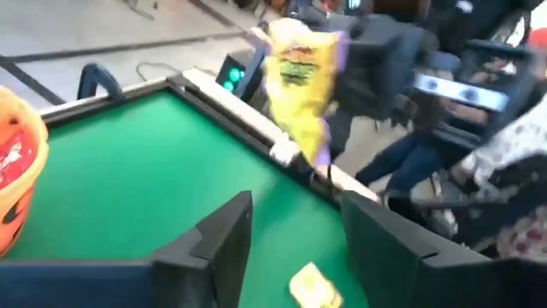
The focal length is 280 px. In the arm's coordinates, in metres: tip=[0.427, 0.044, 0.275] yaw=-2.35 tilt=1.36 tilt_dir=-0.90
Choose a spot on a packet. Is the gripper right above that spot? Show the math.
Packet: pixel (299, 77)
Going straight down, the gripper lands: below the picture
Gap right in the picture ≈ -0.010 m
Gap up in the picture ≈ 0.070 m
Picture right, in the arm's axes = (cos(yaw), sin(yaw)) = (cos(-2.35), sin(-2.35)) = (-0.703, -0.711)
Picture up, in the arm's axes = (-sin(yaw), cos(yaw)) = (0.711, -0.703)
Move = gap right · picture right + gap up · picture up = -0.010 · (-0.703, -0.711) + 0.070 · (0.711, -0.703) = (0.057, -0.042) m
Goal = tip + move = (0.427, 0.044) + (0.057, -0.042) = (0.484, 0.002) m
Distance to move = √(0.057² + (-0.042)²) = 0.071 m
Lined up (within 0.02 m)? 0.071 ≥ 0.02, so no
